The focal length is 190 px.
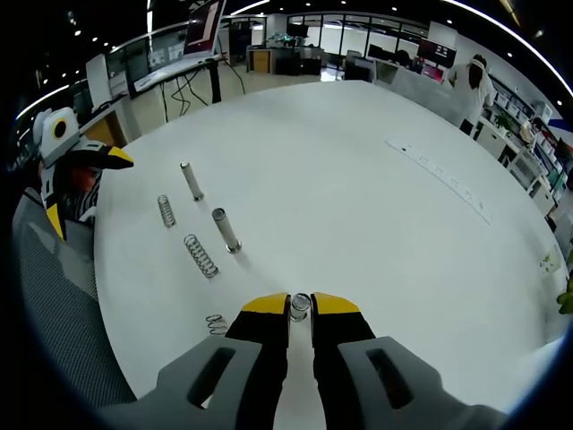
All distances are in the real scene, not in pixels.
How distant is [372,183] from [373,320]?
0.634 feet

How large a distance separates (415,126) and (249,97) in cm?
53.3

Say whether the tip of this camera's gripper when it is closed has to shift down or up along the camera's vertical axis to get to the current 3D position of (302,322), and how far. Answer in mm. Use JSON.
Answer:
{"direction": "down", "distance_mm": 34}

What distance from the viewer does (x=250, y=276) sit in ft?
0.561

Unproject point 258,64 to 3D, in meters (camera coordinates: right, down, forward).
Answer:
(-0.878, -3.599, 3.539)

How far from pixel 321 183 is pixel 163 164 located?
289 mm

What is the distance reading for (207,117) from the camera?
41.2 cm

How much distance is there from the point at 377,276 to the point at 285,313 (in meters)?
0.126

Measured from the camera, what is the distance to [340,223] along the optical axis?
21.5 cm

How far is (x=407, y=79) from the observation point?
0.733 meters

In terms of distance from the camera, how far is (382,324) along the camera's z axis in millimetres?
140

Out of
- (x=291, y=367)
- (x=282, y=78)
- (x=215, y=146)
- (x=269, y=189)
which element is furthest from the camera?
(x=282, y=78)

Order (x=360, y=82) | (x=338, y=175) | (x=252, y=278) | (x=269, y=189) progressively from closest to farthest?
1. (x=252, y=278)
2. (x=269, y=189)
3. (x=338, y=175)
4. (x=360, y=82)

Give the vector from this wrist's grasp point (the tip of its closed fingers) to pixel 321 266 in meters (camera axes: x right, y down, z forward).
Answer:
(0.023, -0.008, 0.055)

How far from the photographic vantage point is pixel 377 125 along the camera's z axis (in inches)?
16.33

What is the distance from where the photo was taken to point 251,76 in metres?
3.569

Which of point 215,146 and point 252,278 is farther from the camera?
point 215,146

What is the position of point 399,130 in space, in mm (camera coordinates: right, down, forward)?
(282, -217, 417)

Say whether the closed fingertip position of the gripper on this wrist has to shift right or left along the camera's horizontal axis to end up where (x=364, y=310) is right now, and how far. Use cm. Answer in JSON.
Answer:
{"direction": "right", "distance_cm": 6.2}

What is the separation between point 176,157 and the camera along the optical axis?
0.299 m

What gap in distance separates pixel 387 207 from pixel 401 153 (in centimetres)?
17.9

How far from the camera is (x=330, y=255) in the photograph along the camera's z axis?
188 millimetres

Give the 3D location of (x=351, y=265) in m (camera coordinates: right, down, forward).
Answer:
(0.058, 0.055, 0.181)

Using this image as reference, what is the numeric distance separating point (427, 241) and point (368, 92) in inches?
28.01

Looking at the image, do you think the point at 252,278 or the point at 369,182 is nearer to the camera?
the point at 252,278

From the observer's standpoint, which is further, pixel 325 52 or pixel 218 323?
pixel 325 52

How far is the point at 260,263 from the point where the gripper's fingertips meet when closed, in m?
0.067
